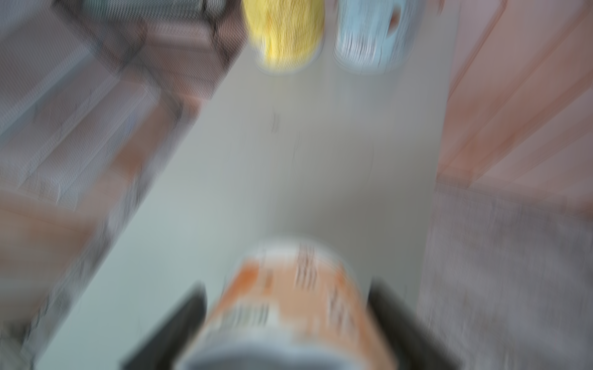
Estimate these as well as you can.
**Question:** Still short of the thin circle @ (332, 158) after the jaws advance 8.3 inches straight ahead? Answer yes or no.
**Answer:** No.

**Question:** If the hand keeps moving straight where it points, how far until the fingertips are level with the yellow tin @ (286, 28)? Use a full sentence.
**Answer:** In the pointing direction, the distance still to close between the jaws and the yellow tin @ (286, 28) is 6.1 inches.

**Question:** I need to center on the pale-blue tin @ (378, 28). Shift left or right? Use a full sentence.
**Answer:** To grasp the pale-blue tin @ (378, 28), the jaws have to slide right.

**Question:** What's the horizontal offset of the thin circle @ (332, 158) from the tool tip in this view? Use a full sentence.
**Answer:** Measured sideways from the fingers, the position of the thin circle @ (332, 158) is 1.6 inches to the right.

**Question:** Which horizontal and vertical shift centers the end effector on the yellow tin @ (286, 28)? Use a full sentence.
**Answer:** Relative to where the gripper currently aims, the yellow tin @ (286, 28) lies 0.3 inches to the right and 4.6 inches up.

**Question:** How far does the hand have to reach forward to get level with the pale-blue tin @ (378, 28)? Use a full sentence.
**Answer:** The along-axis distance from the fingertips to the pale-blue tin @ (378, 28) works out to 5.3 inches.

